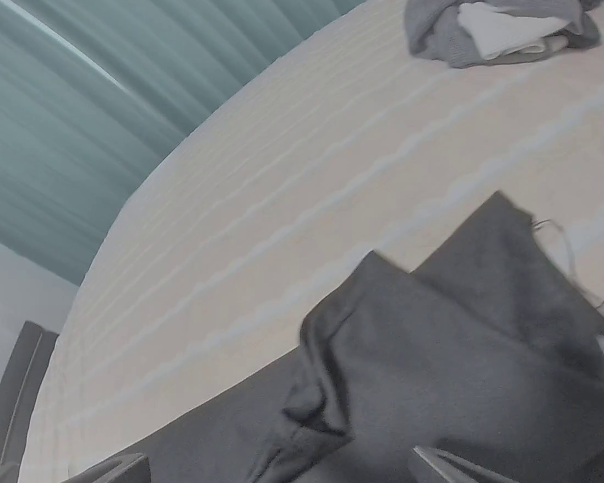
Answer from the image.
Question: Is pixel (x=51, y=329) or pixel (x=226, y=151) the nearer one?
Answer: Pixel (x=226, y=151)

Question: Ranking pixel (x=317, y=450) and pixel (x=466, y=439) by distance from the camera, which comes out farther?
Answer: Pixel (x=317, y=450)

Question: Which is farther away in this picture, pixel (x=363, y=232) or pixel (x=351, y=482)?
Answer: Pixel (x=363, y=232)

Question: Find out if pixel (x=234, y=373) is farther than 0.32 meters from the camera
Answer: No

